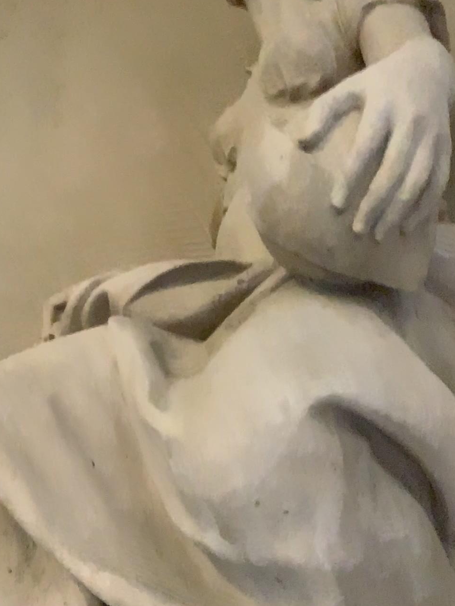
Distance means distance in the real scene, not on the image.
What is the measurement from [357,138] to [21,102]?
2570 mm

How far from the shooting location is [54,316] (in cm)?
215

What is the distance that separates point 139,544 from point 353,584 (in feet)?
1.18

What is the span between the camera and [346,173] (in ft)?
3.95

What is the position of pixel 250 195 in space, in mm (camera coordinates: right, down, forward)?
(41, -189, 1365)

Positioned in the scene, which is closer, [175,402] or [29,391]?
[175,402]

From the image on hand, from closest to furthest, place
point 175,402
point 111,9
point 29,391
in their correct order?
point 175,402 → point 29,391 → point 111,9

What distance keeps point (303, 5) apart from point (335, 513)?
170cm

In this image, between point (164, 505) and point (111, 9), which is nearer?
point (164, 505)

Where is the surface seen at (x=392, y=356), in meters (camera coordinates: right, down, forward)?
(0.27, 0.09, 1.26)

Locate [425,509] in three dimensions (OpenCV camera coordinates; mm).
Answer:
(346, 361, 1314)

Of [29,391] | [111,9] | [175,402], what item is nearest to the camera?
[175,402]

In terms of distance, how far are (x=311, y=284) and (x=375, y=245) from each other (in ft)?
0.60

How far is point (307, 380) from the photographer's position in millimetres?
1126

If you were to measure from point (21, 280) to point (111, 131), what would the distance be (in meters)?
0.80

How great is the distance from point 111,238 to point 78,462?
1.93 m

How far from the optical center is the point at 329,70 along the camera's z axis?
81.7 inches

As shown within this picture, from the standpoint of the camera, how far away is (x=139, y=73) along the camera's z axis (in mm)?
3535

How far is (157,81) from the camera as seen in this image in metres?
3.49

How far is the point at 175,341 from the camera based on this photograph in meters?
1.54

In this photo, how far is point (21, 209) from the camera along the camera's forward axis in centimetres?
321

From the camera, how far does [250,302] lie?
143cm
